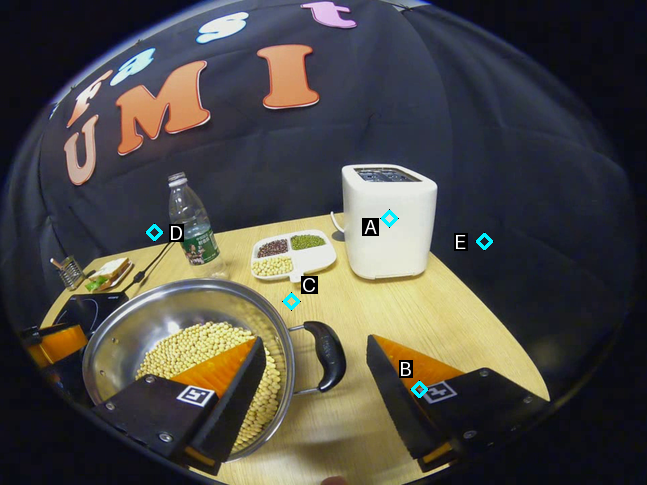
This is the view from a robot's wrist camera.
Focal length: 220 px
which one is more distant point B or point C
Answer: Point C
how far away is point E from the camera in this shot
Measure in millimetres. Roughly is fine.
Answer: About 573 mm
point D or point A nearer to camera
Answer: Point A
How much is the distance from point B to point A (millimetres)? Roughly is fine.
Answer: About 236 mm
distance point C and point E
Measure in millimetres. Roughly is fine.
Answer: About 654 mm
